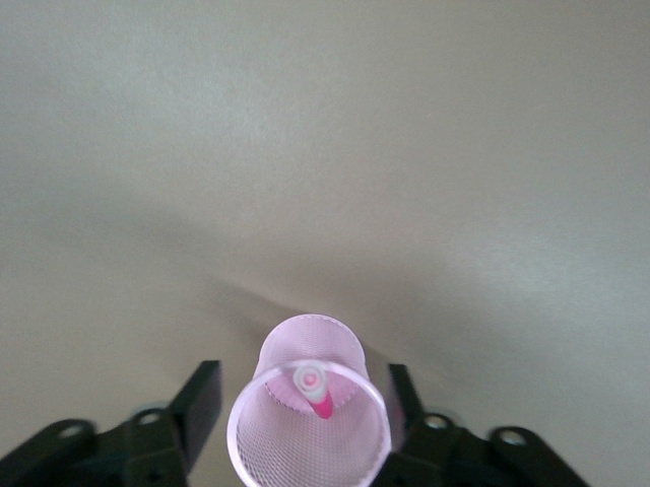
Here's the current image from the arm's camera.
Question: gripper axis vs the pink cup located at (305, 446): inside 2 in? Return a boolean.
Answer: false

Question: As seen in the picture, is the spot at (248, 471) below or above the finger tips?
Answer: The spot at (248, 471) appears below the finger tips in the picture.

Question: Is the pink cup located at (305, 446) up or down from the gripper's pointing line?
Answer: To aim directly at the pink cup located at (305, 446), the end effector must shift, in its own frame, down.

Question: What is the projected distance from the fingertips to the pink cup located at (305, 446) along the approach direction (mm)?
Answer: The along-axis distance from the fingertips to the pink cup located at (305, 446) works out to 92 mm.

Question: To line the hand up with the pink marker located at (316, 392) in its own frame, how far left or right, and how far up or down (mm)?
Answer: The sideways and vertical offset from the gripper's axis to the pink marker located at (316, 392) is 3 mm to the right and 33 mm down.

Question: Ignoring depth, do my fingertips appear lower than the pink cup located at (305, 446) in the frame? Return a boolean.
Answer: False.

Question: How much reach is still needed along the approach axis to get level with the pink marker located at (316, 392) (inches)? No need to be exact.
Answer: In the gripper's forward direction, the gap from the tips to the pink marker located at (316, 392) measures 3 in.

